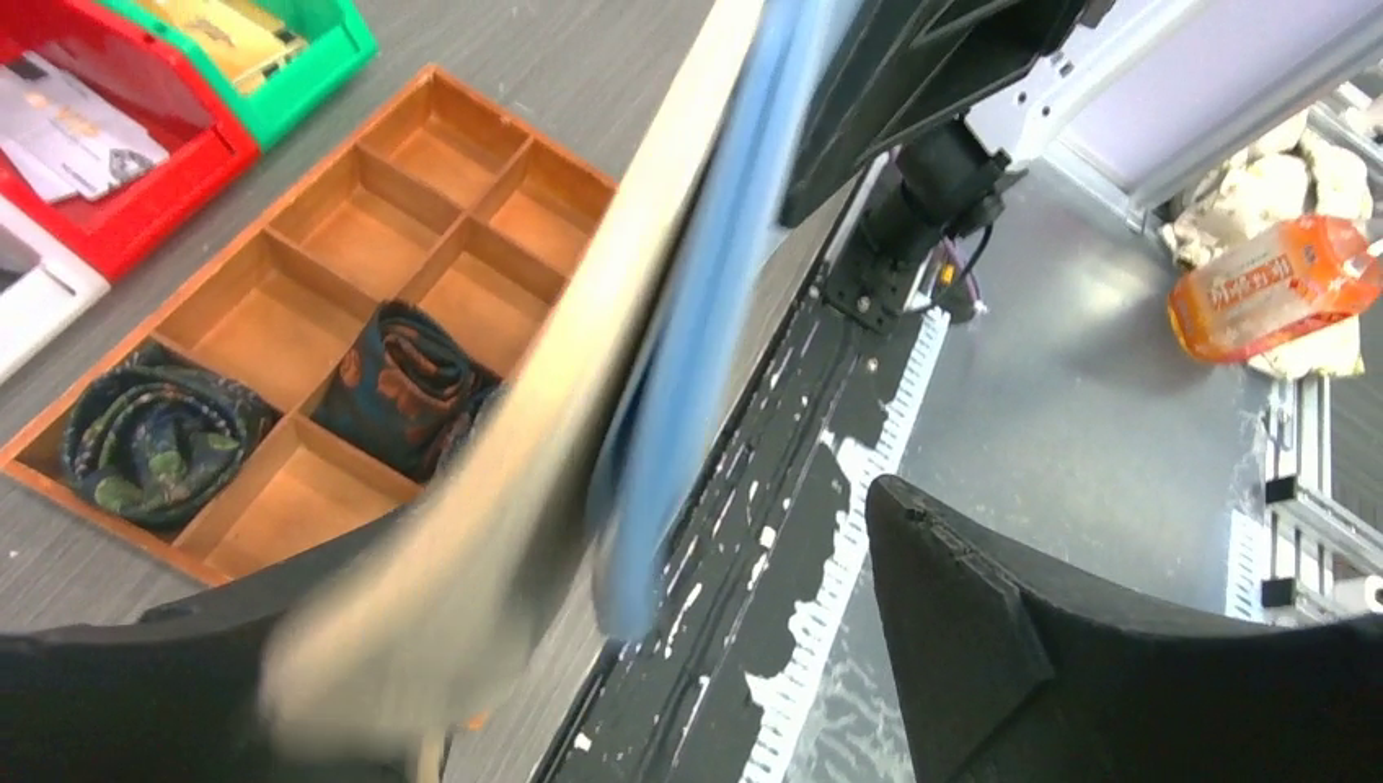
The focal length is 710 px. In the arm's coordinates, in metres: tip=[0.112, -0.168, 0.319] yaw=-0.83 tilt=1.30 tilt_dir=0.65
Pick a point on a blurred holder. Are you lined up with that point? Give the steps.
Blurred holder: pixel (685, 327)
Where the gripper would land, going straight down: (514, 624)
Gap right in the picture ≈ -0.021 m (measured parallel to the ground, though from here the point appears right of the landing spot)
Gap up in the picture ≈ -0.002 m
Picture right, in the arm's axes = (cos(yaw), sin(yaw)) = (cos(-0.83), sin(-0.83)) = (0.675, -0.738)
Picture up, in the arm's axes = (-sin(yaw), cos(yaw)) = (0.738, 0.675)
Move = gap right * picture right + gap up * picture up = -0.021 * (0.675, -0.738) + (-0.002) * (0.738, 0.675) = (-0.016, 0.014) m
New position = tip + move = (0.112, -0.168) + (-0.016, 0.014) = (0.096, -0.154) m
Length of the move = sqrt((-0.016)^2 + 0.014^2) = 0.021 m
Lined up (within 0.02 m)? 0.021 >= 0.02, so no
